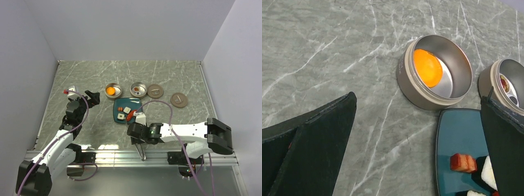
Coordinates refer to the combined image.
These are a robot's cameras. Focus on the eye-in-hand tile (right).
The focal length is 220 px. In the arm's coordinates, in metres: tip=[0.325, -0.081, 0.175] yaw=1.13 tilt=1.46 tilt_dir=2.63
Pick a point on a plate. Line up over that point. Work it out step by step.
Plate: at (458, 131)
Spot straight below the gripper: (353, 147)
Gap right in the picture ~ 0.148 m
Gap up in the picture ~ 0.041 m
Picture right, in the arm's axes = (cos(yaw), sin(yaw)) = (cos(1.13), sin(1.13)) = (0.427, 0.904)
Picture up, in the arm's axes = (-sin(yaw), cos(yaw)) = (-0.904, 0.427)
Move = gap right * picture right + gap up * picture up = 0.148 * (0.427, 0.904) + 0.041 * (-0.904, 0.427) = (0.026, 0.151) m
Goal = tip + move = (0.325, -0.081) + (0.026, 0.151) = (0.351, 0.070) m
Distance to move = sqrt(0.026**2 + 0.151**2) = 0.153 m
Lined up before the move (within 0.02 m)? 0.153 >= 0.02, so no
